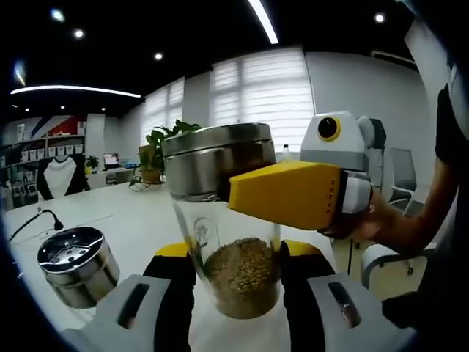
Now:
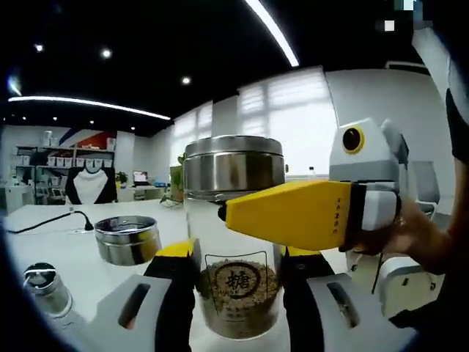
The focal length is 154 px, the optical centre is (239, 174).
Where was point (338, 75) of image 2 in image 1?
[319, 56]
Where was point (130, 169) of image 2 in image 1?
[100, 152]
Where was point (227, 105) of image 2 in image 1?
[199, 81]
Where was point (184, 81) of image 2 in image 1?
[156, 56]
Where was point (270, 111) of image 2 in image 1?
[244, 88]
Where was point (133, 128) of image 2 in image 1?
[103, 109]
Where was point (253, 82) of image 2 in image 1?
[228, 58]
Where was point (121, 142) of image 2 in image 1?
[91, 125]
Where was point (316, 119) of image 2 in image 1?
[291, 98]
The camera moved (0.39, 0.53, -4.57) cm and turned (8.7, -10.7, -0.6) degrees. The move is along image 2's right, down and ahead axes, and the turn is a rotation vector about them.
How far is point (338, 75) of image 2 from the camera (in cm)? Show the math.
Match in image 1: (319, 56)
Lens distortion: too large to triangulate
Depth by eye: about 162.5 cm
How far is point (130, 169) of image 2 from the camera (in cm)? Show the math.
Match in image 1: (100, 152)
Lens distortion: too large to triangulate
Depth by eye: about 395.4 cm
